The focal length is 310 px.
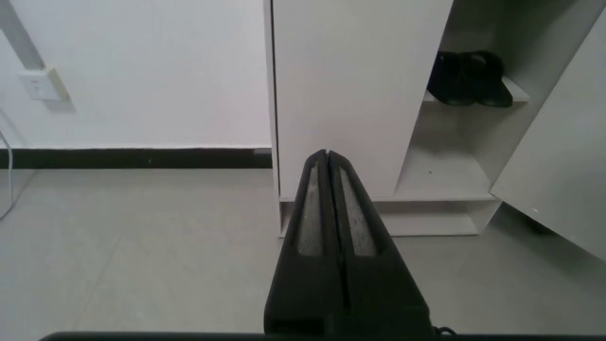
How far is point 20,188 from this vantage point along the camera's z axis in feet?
2.793

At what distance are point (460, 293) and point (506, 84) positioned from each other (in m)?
0.447

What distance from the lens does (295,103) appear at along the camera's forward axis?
0.491 meters

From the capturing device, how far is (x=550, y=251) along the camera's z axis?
743mm

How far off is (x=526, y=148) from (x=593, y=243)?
8.24 inches

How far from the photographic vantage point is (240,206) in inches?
31.91

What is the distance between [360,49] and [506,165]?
40.9 centimetres

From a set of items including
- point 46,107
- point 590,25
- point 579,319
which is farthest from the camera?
point 46,107

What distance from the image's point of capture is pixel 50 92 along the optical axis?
728 mm

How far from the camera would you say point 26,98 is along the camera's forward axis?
76.0cm

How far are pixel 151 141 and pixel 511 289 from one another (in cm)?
95.5

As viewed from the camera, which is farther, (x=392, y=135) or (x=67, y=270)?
(x=67, y=270)

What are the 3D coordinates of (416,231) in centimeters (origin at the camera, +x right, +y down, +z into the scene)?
(28.0, 14.4, 75.5)

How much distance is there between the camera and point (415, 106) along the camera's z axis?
51.1cm

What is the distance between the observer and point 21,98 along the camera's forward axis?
0.761 metres

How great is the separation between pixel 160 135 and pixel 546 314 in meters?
0.999

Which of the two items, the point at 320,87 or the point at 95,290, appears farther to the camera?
the point at 95,290

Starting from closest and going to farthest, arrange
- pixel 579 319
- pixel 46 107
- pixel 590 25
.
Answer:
pixel 590 25
pixel 579 319
pixel 46 107

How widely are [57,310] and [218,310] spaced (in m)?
0.335

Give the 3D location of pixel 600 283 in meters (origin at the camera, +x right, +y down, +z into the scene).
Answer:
(0.671, 0.250, 0.687)

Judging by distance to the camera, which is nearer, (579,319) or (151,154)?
(579,319)

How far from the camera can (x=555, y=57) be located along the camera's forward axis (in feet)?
1.731

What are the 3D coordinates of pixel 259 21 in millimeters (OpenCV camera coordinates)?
(-88, -322, 658)
